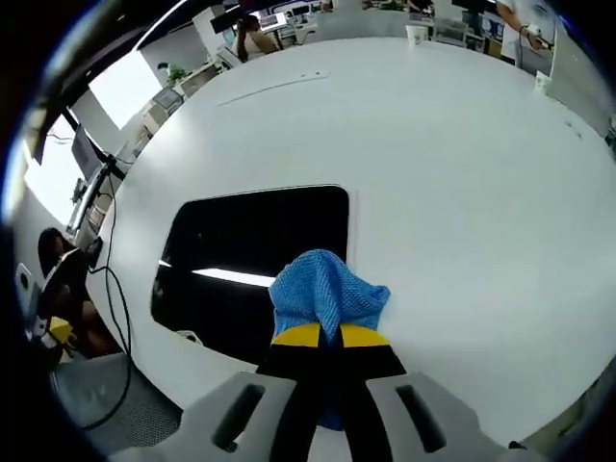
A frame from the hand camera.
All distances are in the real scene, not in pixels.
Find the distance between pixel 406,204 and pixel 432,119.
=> ~157 mm
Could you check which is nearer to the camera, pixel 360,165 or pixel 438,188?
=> pixel 438,188
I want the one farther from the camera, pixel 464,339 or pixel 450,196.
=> pixel 450,196
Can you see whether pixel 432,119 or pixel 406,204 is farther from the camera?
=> pixel 432,119
